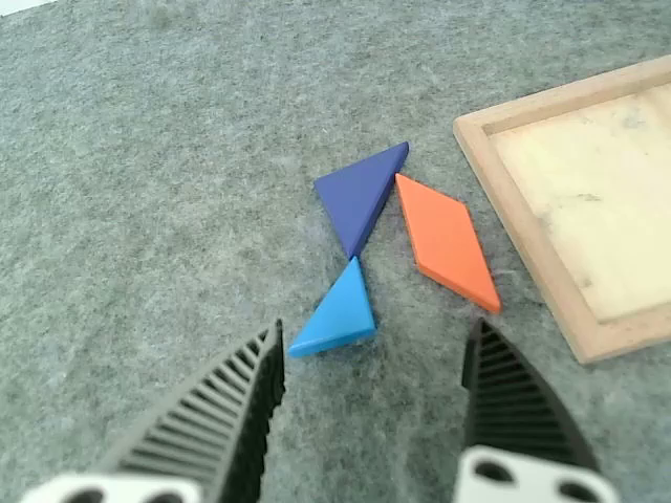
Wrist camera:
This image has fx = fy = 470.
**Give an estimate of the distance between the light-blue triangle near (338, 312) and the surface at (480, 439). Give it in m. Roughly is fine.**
0.10 metres.

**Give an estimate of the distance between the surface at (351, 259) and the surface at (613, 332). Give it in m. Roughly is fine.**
0.10 metres.

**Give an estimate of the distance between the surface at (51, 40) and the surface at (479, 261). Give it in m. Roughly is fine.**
0.33 metres.

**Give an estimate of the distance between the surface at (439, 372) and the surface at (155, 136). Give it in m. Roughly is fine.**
0.20 metres.

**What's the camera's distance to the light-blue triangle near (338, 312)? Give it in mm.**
181 millimetres.

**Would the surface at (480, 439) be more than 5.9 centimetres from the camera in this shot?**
Yes.

